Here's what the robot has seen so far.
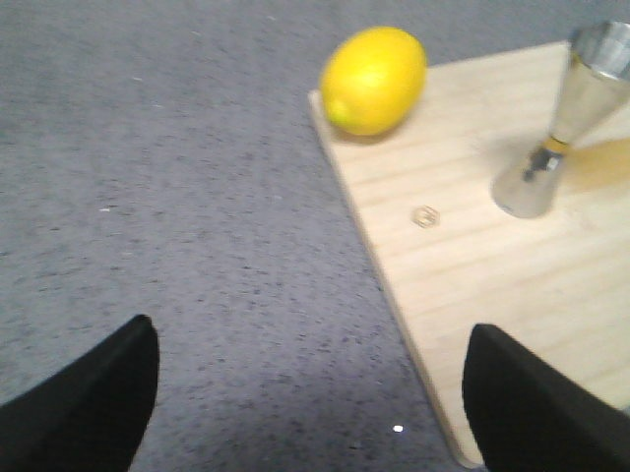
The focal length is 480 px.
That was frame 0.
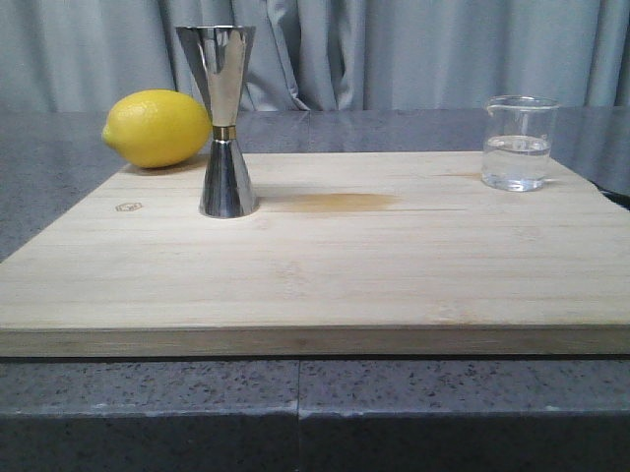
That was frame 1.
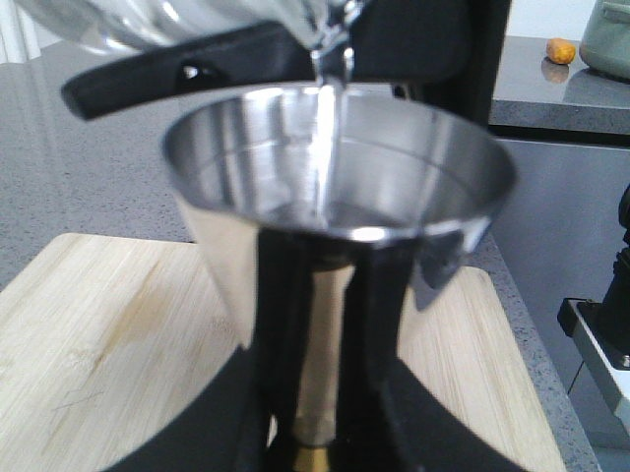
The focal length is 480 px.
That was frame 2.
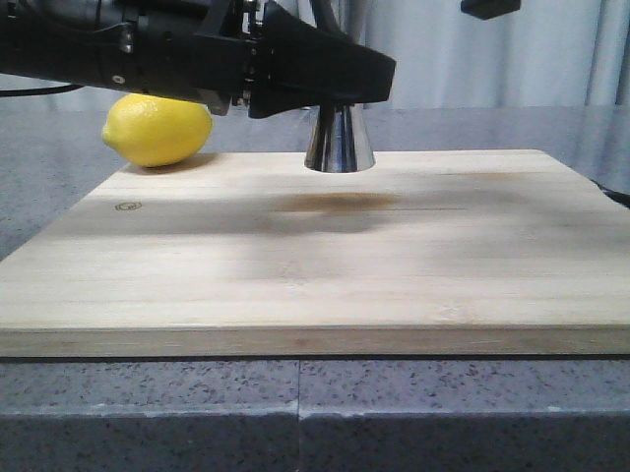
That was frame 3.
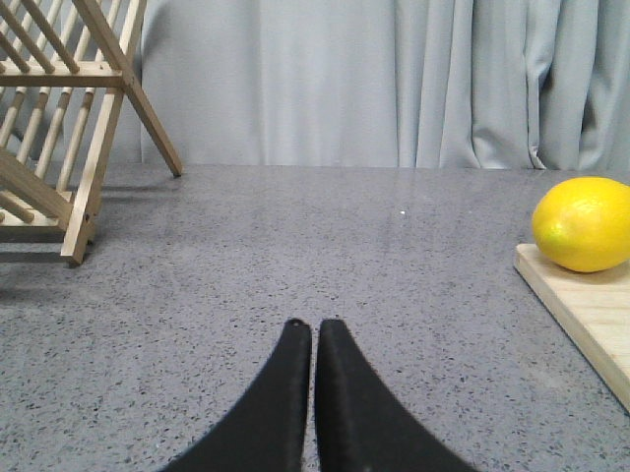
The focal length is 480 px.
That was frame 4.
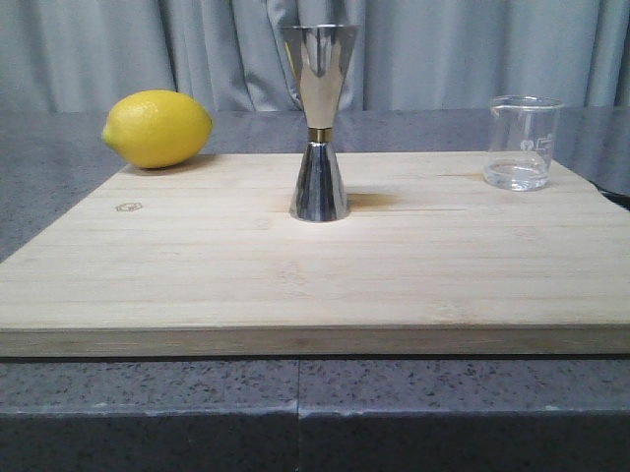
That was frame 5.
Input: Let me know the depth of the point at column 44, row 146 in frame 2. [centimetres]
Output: Roughly 47.9 cm from the viewpoint.
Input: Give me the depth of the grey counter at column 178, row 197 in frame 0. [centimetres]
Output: Around 33.6 cm.
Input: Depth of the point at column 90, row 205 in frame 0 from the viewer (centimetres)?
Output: 32.9 cm from the camera.
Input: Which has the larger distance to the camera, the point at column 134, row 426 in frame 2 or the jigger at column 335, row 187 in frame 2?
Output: Farther: the point at column 134, row 426 in frame 2
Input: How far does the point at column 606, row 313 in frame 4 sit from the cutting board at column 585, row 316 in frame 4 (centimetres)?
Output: 1.4 cm or so.
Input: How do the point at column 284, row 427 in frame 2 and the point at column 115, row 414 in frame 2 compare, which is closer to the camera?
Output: the point at column 284, row 427 in frame 2
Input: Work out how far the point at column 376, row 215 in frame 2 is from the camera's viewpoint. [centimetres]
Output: Roughly 10.6 cm.
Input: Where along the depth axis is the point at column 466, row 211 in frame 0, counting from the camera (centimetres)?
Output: Depth: 31.4 cm.
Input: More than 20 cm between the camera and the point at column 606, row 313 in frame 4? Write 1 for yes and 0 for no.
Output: 1
